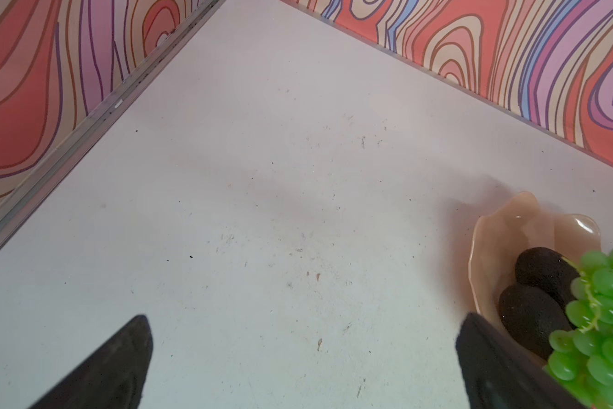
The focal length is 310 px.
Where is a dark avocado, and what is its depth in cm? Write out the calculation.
Position in the image: (543, 272)
Endpoints: (540, 288), (560, 254)
Apparent span = √((560 - 540)² + (288 - 254)²) = 39 px
True span ≈ 5.1 cm
Depth = focal length × true span / apparent span = 310 × 5.1 / 39 = 40.5 cm
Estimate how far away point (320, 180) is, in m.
0.42
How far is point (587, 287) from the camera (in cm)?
26.0
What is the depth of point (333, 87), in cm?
51.0
